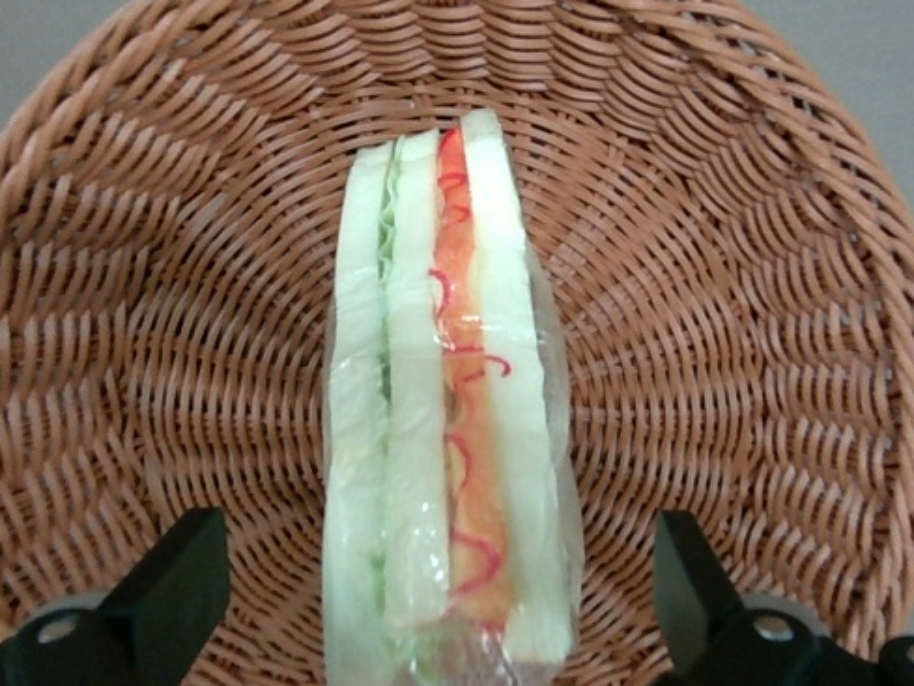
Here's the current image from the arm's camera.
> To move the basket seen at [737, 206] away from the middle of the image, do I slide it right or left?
Right
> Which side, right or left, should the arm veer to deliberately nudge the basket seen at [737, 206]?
Right
